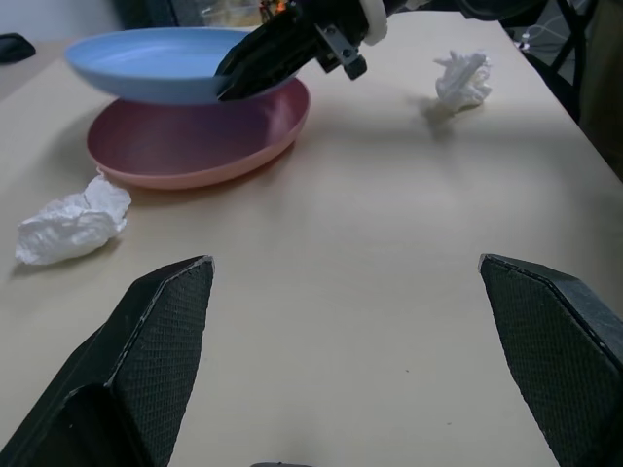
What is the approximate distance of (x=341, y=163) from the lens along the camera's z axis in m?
0.29

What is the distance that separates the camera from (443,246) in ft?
0.72

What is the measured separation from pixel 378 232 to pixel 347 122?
0.457 ft

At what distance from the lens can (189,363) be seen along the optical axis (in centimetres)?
8.3

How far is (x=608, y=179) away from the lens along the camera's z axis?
257mm

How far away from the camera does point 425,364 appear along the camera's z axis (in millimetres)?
172

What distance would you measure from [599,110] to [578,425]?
103.8 centimetres

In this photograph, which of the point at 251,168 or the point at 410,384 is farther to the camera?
the point at 251,168

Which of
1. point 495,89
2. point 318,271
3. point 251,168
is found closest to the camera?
point 318,271

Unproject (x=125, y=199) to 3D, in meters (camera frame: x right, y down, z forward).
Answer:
(-0.132, -0.025, 0.271)

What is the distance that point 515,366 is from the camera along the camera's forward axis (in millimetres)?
85

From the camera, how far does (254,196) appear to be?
0.27 metres

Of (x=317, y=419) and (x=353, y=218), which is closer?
(x=317, y=419)

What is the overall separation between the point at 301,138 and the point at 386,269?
0.15 metres

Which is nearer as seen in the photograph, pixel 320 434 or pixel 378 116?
pixel 320 434

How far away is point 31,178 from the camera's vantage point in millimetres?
314

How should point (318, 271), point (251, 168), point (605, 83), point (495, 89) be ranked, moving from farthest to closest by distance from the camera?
point (605, 83)
point (495, 89)
point (251, 168)
point (318, 271)

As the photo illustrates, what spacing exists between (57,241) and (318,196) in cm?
16.8

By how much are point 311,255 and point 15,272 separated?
0.19 m

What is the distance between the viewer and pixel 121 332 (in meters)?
0.06

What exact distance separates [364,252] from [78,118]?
1.107 feet

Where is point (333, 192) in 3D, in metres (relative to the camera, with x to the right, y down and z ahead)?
(0.015, -0.030, 0.267)

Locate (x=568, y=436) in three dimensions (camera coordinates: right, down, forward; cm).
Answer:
(4.5, 3.6, 6.7)
